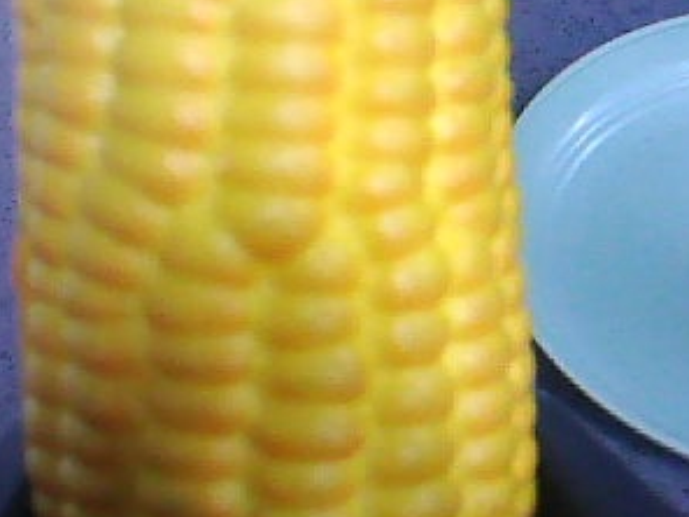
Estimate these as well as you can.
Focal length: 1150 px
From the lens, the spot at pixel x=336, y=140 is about 3.4in away.
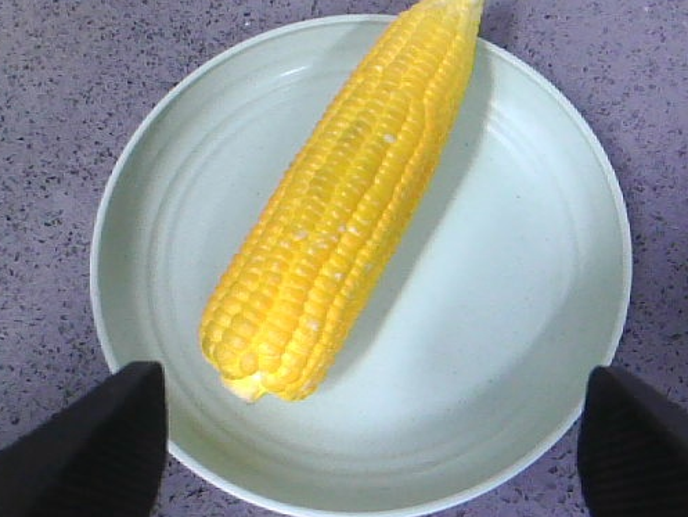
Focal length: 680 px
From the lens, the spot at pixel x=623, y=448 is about 4.0in away.
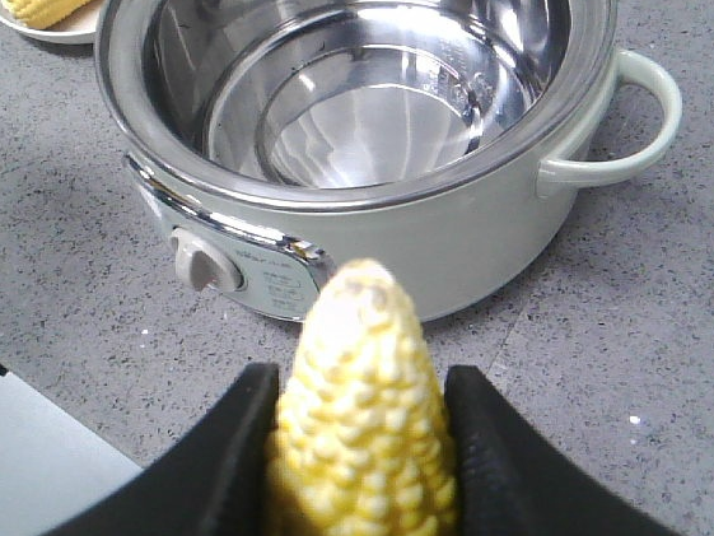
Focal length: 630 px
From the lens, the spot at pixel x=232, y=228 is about 10.1in away.
